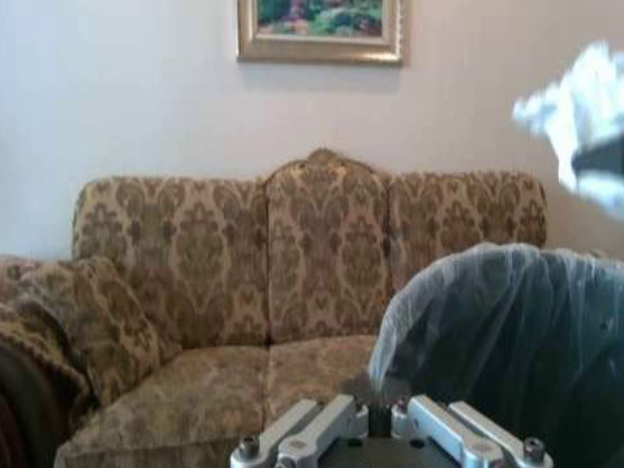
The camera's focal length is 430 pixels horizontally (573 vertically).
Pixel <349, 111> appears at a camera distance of 2.09 m.
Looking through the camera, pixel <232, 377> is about 1.39 m away.
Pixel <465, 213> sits 1.82 m from the camera.
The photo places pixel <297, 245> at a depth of 1.79 m.
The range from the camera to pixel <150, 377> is 1.41 m.
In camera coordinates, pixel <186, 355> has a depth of 1.60 m.
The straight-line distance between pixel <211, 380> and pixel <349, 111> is 1.19 m.
